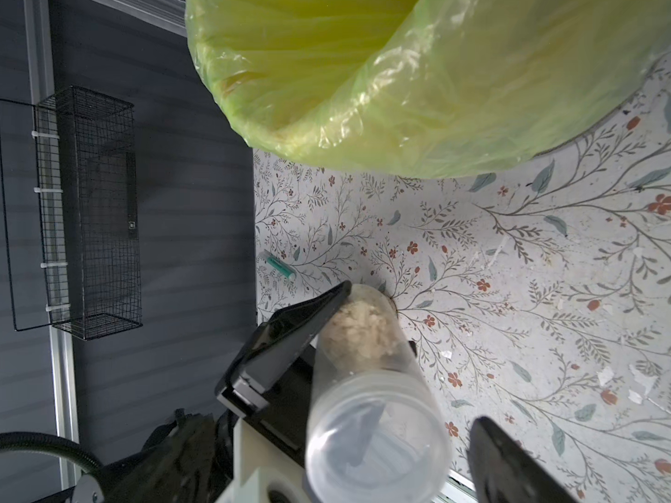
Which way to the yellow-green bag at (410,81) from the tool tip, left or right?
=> right
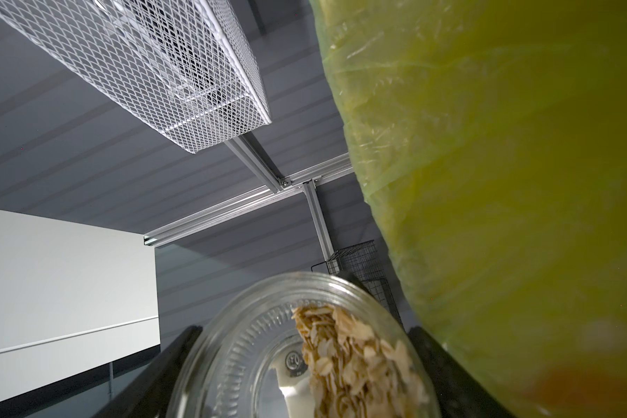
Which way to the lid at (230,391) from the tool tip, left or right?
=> left
